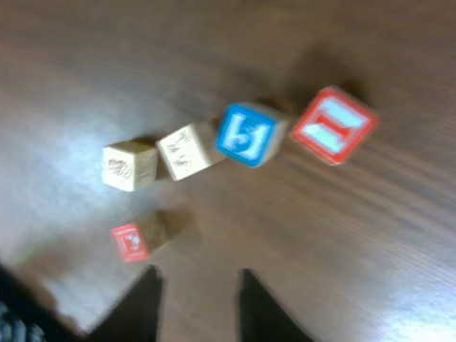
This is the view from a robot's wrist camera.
(1) Starting at the middle of the photo, does the path to the cube located at column 129, row 156 head away from or towards the left border?
Solution: towards
(2) Pulling the cube located at column 129, row 156 toward the side edge of the photo it's farthest from: left or right?
Solution: right
